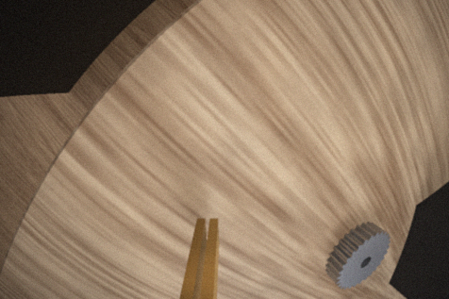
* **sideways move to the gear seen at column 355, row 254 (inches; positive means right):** 4
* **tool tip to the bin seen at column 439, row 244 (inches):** 9
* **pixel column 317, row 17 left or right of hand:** right
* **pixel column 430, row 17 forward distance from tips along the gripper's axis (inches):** 2
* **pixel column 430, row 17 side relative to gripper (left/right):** right
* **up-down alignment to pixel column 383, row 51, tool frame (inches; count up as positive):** 4
